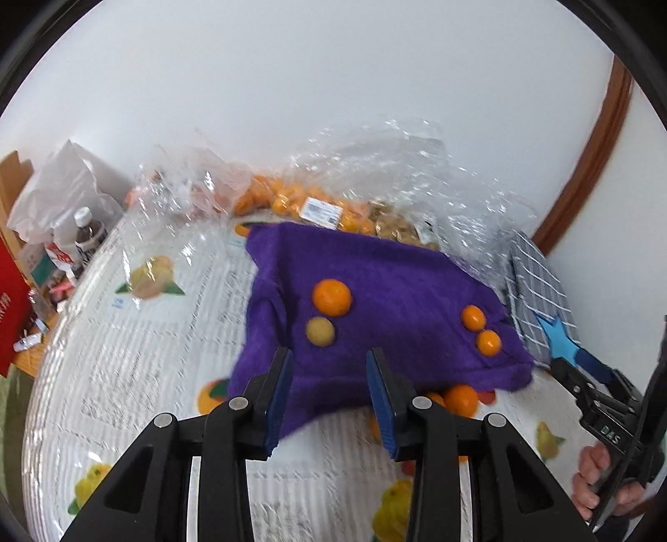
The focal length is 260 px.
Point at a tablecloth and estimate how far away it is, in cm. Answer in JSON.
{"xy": [138, 358], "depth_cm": 18.0}
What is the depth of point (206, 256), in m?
0.29
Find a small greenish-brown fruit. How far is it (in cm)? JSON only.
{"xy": [319, 331], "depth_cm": 23.2}
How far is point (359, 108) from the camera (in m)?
0.35
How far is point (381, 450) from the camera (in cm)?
18.8
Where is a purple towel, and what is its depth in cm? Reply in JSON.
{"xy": [387, 292], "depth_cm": 32.5}
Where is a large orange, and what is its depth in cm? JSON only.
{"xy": [332, 297], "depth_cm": 25.6}
